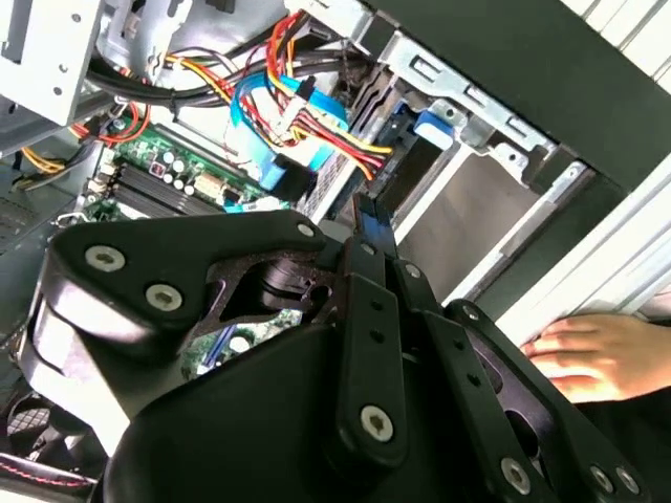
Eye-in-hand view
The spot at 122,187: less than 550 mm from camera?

yes

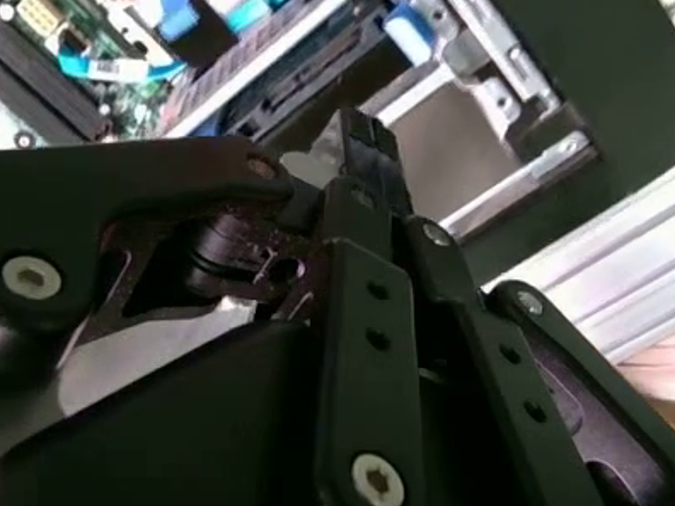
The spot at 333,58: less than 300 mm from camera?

yes

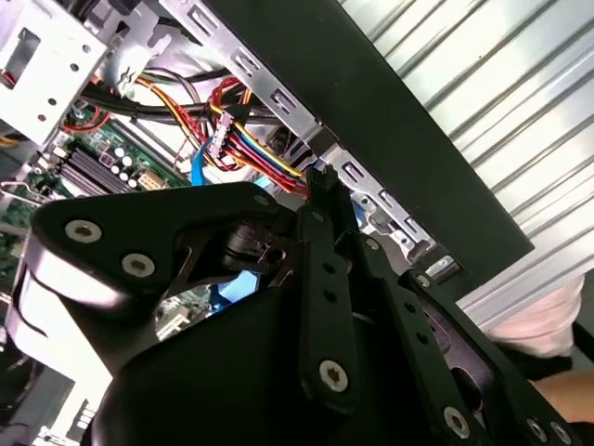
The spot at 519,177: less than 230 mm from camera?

no

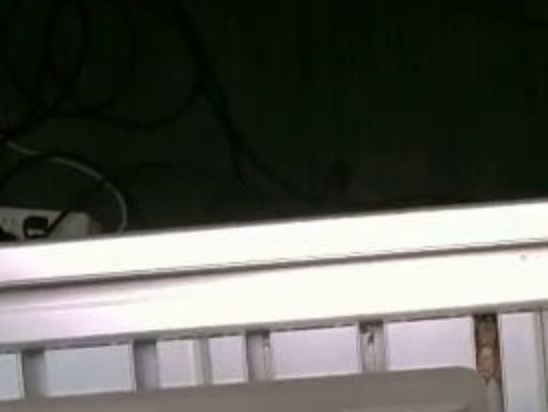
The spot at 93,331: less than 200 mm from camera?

no

